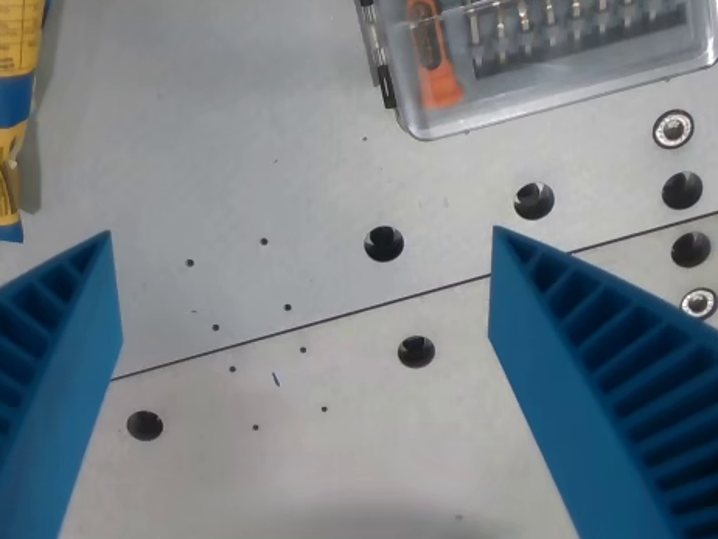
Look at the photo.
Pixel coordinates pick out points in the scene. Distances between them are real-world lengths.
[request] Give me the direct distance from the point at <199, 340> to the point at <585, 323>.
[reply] 346 mm
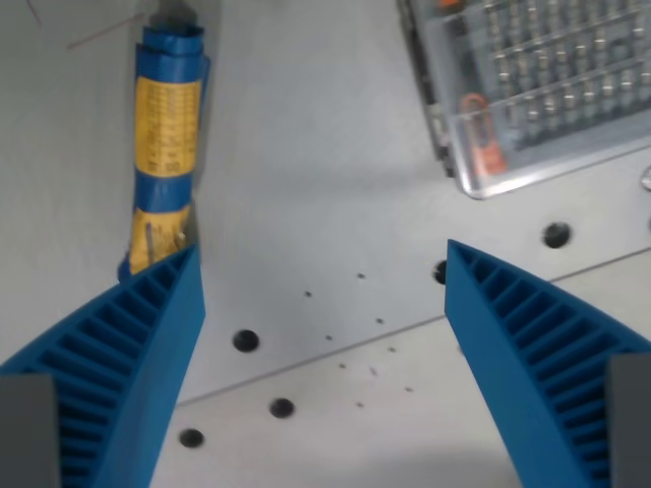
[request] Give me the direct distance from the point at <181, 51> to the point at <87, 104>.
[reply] 78 mm
